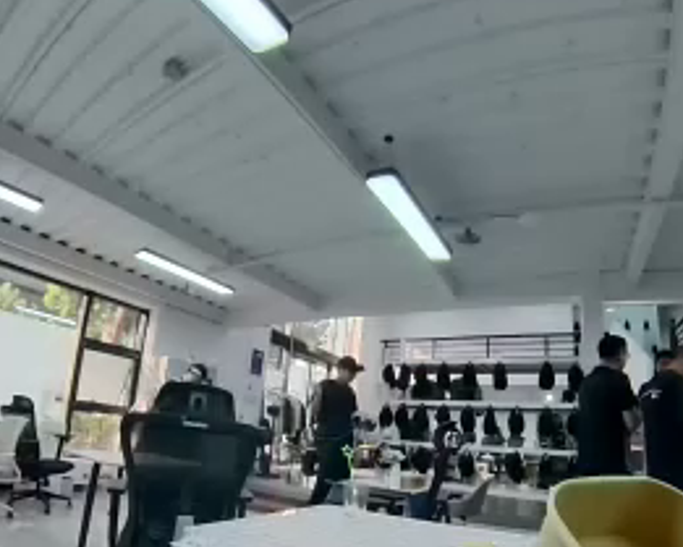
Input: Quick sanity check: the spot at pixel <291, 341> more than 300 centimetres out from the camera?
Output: Yes
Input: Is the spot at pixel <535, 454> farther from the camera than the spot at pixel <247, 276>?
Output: No
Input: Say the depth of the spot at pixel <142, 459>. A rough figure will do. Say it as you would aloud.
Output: One hundred twenty-eight centimetres
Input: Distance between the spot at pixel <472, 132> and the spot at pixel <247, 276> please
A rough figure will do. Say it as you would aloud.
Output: Three hundred nine centimetres
